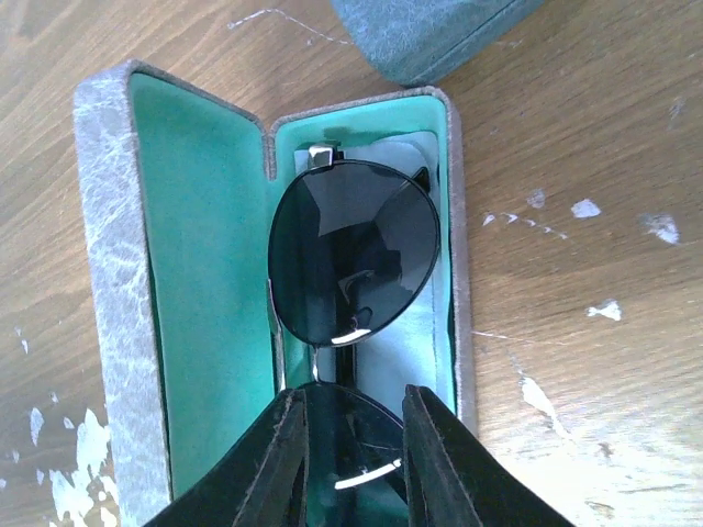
Prompt: Which way, and how far, should the hand shift sideways to be centered on the case at pixel 183,176?
[1] left: 2 inches
[2] right: 2 inches
Response: [1]

Prompt: With 1.2 inches more along my pointing direction, would I still be short of the case at pixel 183,176?
[1] No
[2] Yes
Response: [2]

